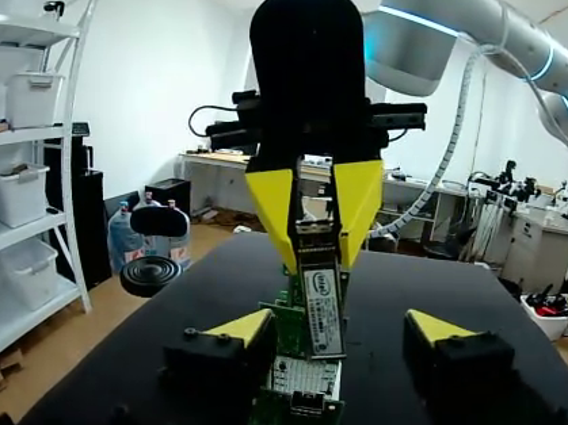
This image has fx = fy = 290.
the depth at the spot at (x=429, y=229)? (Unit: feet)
8.6
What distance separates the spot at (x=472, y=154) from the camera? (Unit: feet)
8.2
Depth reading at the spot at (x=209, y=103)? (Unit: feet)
10.0
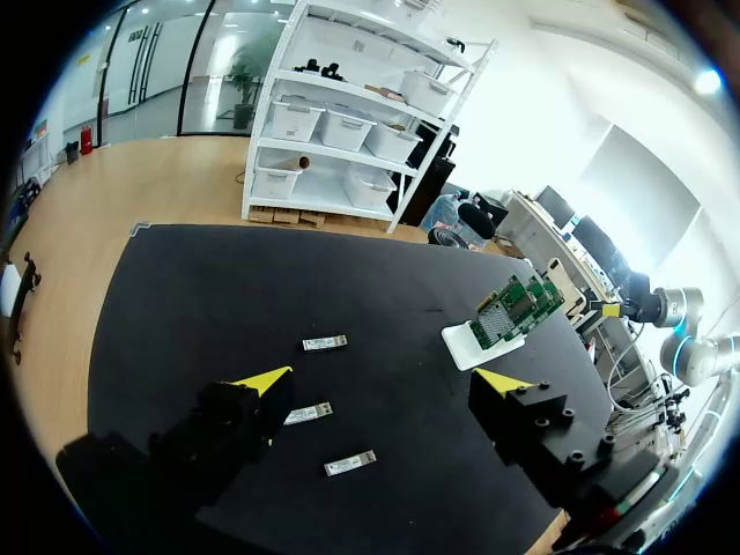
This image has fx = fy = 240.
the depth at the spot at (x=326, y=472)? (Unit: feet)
0.6
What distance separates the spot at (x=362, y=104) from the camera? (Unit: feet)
4.7
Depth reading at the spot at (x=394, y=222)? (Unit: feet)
6.2
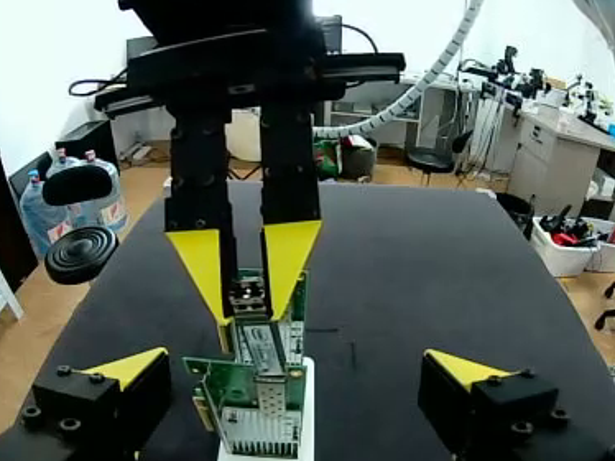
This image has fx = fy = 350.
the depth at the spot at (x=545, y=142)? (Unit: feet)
5.0
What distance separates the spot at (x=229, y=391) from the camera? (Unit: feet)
0.6
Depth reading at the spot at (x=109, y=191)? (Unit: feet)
3.9
